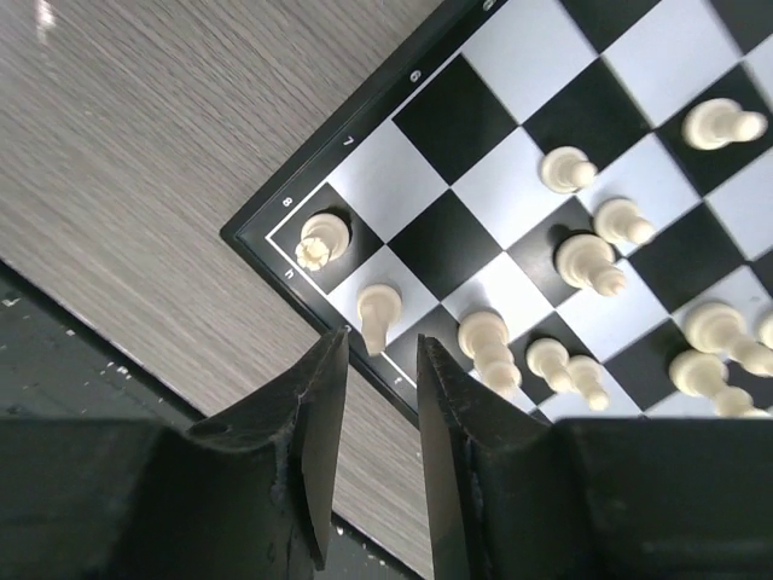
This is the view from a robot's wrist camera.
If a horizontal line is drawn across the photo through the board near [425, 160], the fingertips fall below it.
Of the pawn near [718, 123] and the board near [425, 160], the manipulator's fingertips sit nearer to the board.
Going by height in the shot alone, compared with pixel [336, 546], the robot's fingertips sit higher.
